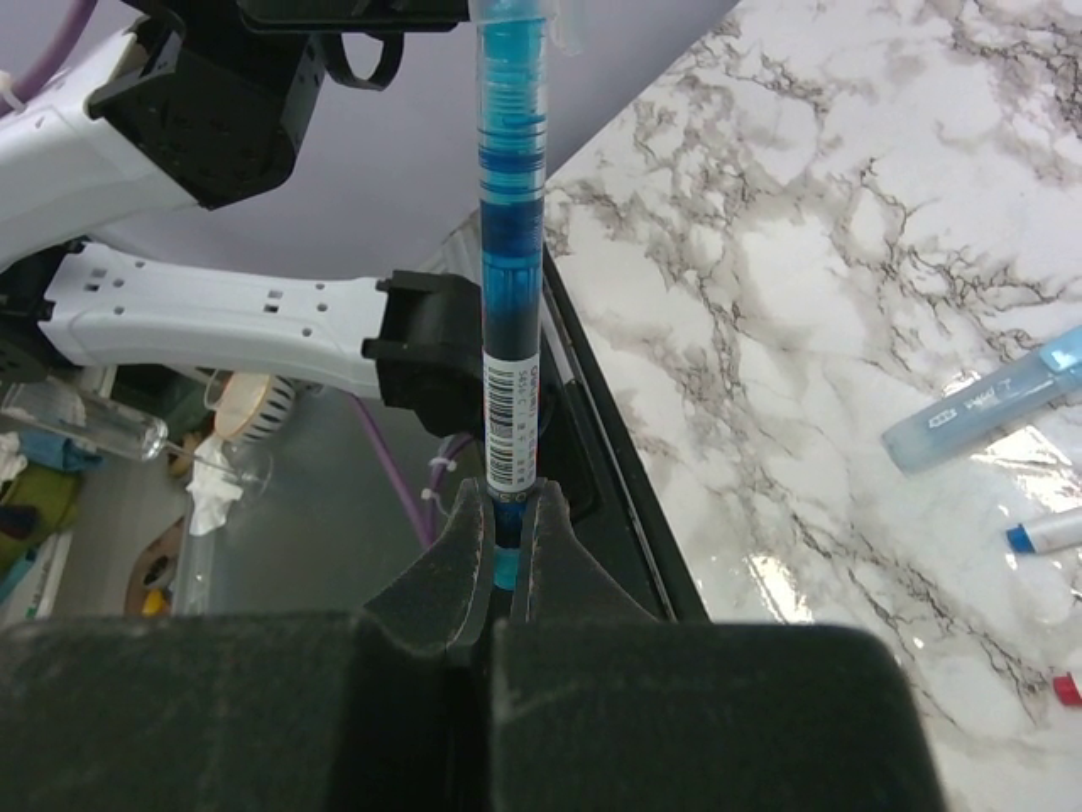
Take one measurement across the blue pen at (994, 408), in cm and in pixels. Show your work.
Real size ≈ 2.3 cm
Edge pixels: (979, 379), (1003, 425)
Apparent size = √((1003 - 979)² + (425 - 379)²) = 52 px
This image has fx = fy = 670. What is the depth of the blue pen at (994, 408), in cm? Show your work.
Depth = focal length · real size / apparent size = 670 · 2.3 / 52 = 29.6 cm
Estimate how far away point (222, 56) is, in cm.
23.4
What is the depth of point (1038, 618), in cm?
26.6
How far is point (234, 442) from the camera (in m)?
0.758
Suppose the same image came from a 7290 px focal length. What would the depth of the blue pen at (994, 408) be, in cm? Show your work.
Depth = focal length · real size / apparent size = 7290 · 2.3 / 52 = 322.4 cm
